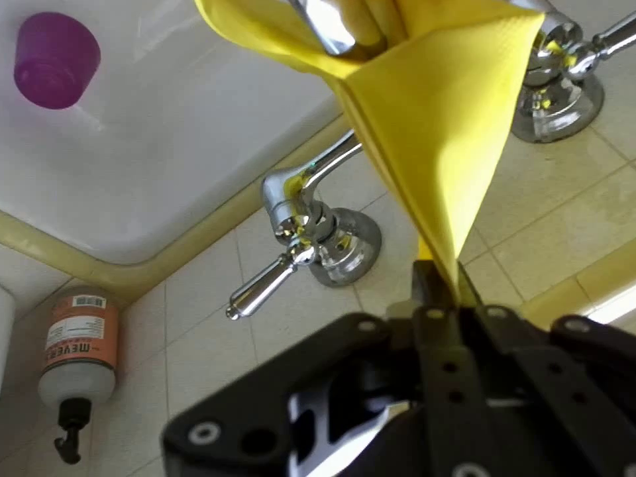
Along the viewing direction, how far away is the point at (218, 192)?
about 54.1cm
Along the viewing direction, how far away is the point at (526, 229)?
about 33.7cm
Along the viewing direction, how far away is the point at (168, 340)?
about 50.9cm
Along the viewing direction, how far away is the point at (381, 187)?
about 43.8cm
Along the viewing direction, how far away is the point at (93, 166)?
about 58.9cm
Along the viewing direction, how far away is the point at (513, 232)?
about 34.0cm
